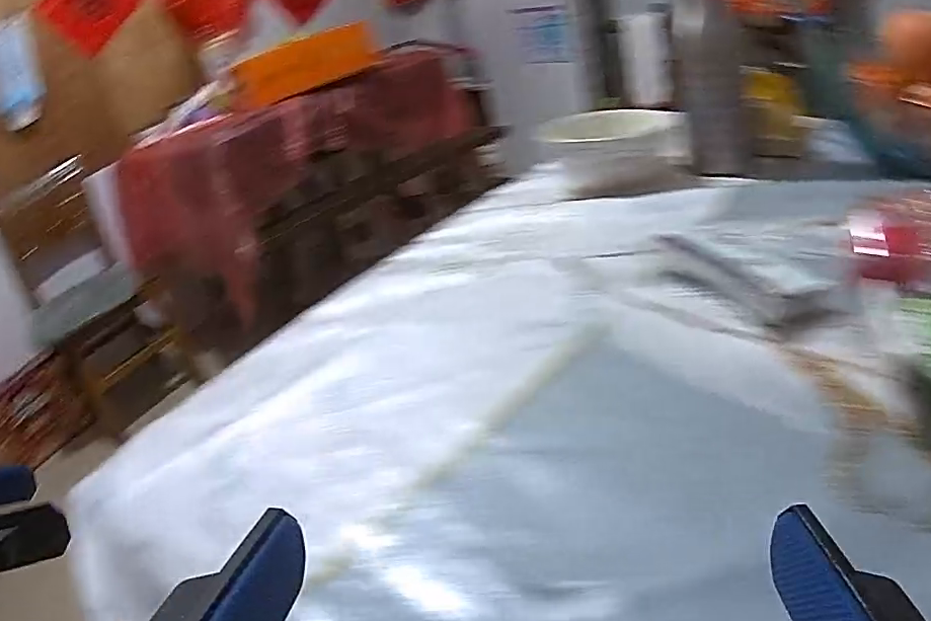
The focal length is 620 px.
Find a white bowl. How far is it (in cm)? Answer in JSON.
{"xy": [618, 146], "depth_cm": 47.5}
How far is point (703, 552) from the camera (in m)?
0.205
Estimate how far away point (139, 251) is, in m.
1.741
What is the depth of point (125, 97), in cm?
175.9
